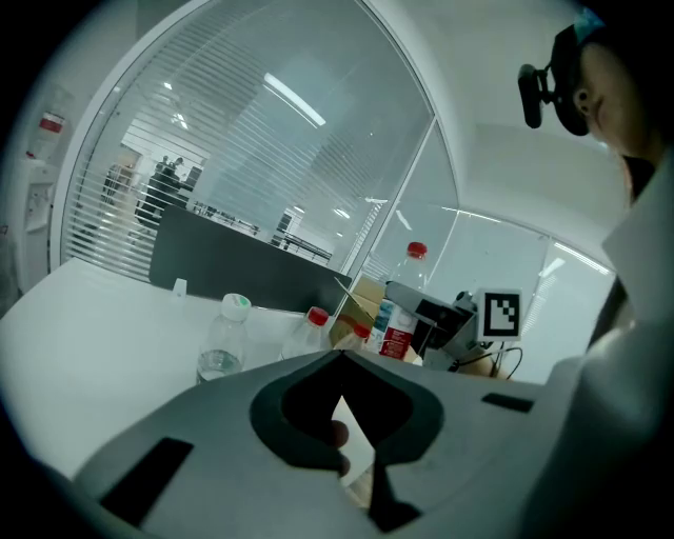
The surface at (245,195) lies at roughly 46.6 centimeters from the camera.
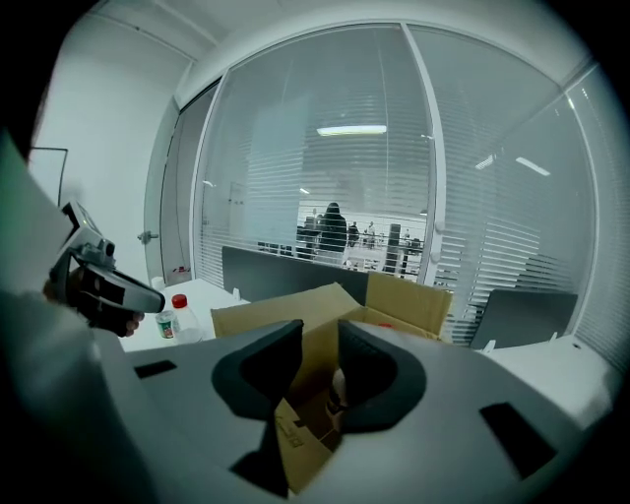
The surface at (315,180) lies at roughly 54.9 centimeters from the camera.
